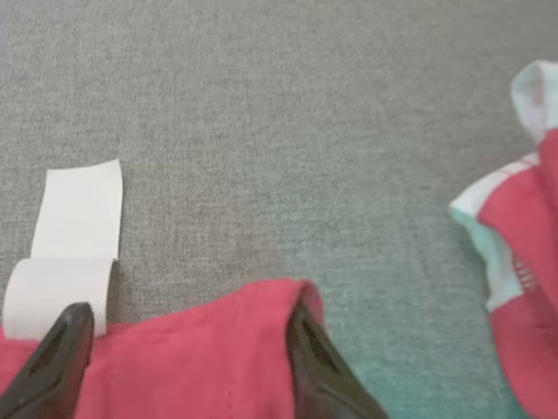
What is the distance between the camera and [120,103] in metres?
0.154

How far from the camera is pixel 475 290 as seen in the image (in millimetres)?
125

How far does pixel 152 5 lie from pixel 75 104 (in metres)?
0.064

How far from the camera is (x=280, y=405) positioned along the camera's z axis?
8.3cm

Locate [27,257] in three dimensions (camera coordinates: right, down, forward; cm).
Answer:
(-7.0, 1.2, 11.6)

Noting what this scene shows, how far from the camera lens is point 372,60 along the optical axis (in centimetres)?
17.3

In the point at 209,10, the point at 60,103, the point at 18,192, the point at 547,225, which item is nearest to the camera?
the point at 547,225

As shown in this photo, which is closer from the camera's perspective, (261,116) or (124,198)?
(124,198)

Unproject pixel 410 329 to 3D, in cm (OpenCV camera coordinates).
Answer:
(3.2, 3.0, 11.8)

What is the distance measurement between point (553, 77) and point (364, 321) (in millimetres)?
66

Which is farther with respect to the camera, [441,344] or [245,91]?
[245,91]

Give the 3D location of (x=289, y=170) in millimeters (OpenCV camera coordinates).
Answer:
(2, -11, 142)

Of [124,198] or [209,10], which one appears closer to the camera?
[124,198]

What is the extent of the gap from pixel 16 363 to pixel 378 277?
0.094 metres

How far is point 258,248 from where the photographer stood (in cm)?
12.6

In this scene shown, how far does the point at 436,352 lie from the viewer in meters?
0.115

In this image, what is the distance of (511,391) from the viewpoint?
0.369 ft

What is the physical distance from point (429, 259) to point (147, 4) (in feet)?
0.488

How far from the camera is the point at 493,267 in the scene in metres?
0.123

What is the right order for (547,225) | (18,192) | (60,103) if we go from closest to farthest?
1. (547,225)
2. (18,192)
3. (60,103)

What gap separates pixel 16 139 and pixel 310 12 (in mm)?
119

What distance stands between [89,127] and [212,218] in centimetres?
5.6

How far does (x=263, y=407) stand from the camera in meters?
0.082
